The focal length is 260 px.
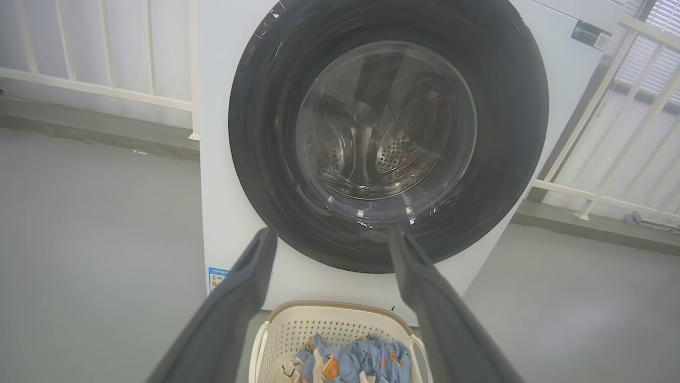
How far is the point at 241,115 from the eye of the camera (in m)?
0.380

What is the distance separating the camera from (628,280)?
1182 millimetres

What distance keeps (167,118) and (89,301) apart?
3.563 feet

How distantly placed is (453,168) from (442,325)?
453mm

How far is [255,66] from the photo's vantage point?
13.84 inches

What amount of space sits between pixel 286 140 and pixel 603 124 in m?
1.760

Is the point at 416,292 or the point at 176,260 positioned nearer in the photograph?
the point at 416,292

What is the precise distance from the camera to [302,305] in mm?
524

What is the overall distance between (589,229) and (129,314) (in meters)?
2.098

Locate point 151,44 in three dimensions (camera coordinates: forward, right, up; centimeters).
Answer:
(112.8, -83.7, 71.0)

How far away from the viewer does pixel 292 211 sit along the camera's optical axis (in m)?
0.462

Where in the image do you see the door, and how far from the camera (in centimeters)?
(255, 133), 39.6 centimeters

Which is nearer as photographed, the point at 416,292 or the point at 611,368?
the point at 416,292

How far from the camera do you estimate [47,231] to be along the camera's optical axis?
702mm

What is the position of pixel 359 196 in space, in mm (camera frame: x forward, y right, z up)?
(523, 38, 16)

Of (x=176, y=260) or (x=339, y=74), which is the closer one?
(x=339, y=74)

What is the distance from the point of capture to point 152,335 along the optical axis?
533mm

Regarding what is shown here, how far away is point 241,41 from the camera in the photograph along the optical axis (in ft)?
1.173
